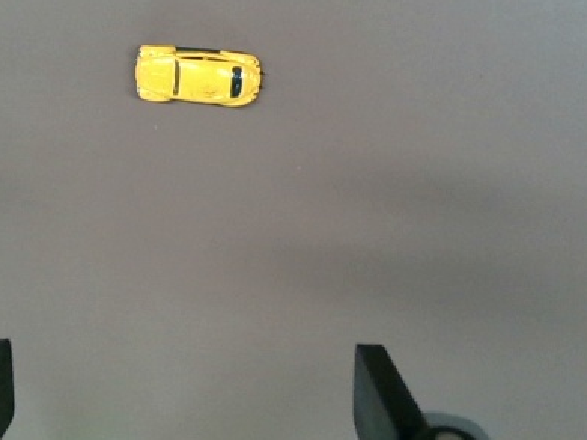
Input: Does the yellow beetle car measure less than 30 mm from side to side? Reply YES or NO.
Output: NO.
Input: Report the longest visible dimension of the yellow beetle car. (in millimeters) Use a full sentence.
Output: The maximum extent of the yellow beetle car is roughly 107 mm.
Input: In this picture, how far from the camera is the yellow beetle car? (in millimeters) Use a full sentence.
Output: The yellow beetle car has a depth from the camera of 478 mm.
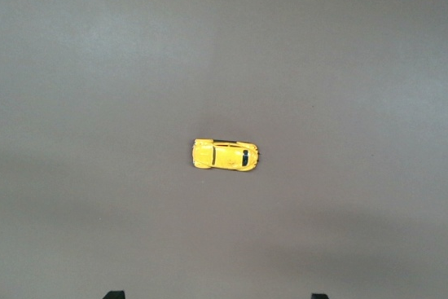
Input: In this picture, how far from the camera is the yellow beetle car? (in millimeters) Use a full sentence.
Output: The yellow beetle car has a depth from the camera of 502 mm.
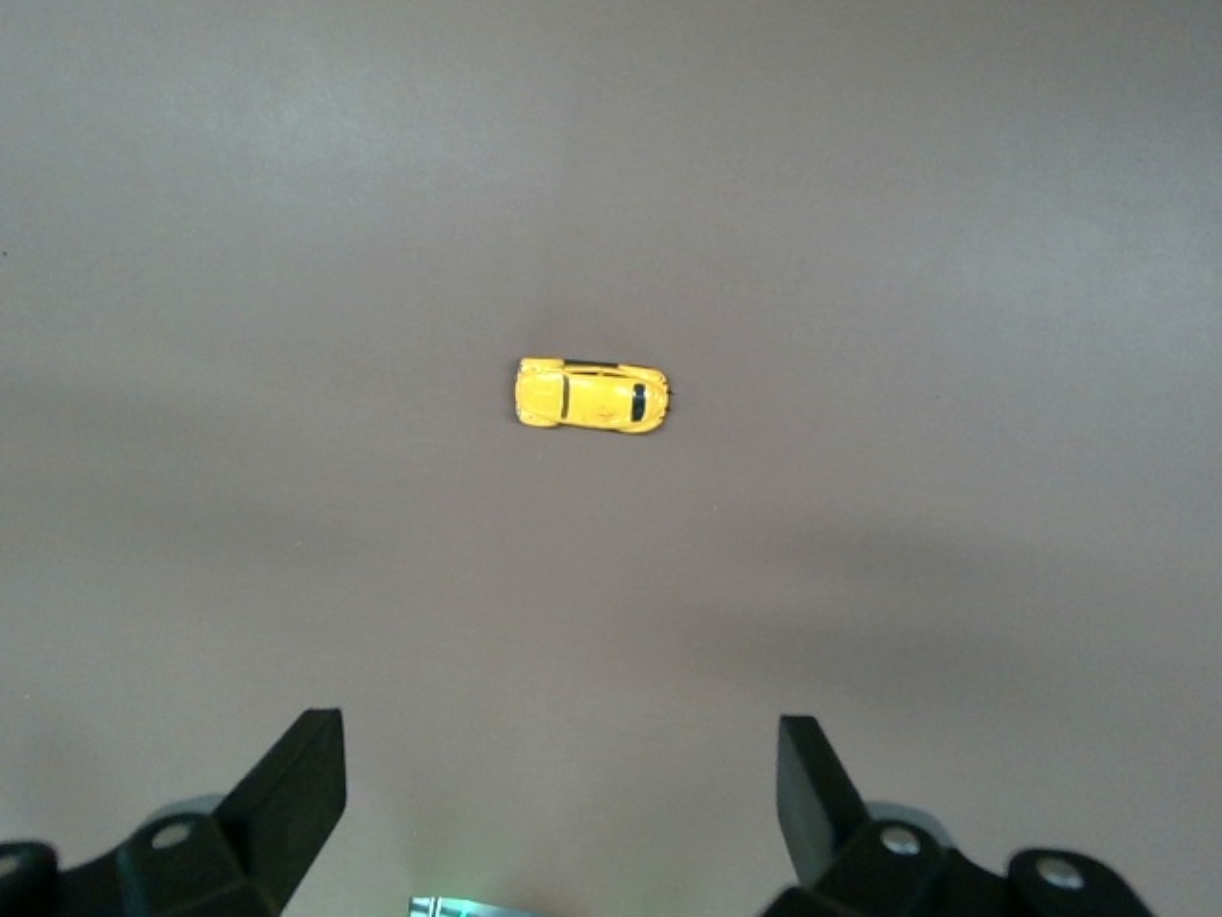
Input: In this picture, how far from the camera is the yellow beetle car? (in millimeters) Use a full sentence.
Output: The yellow beetle car has a depth from the camera of 499 mm.
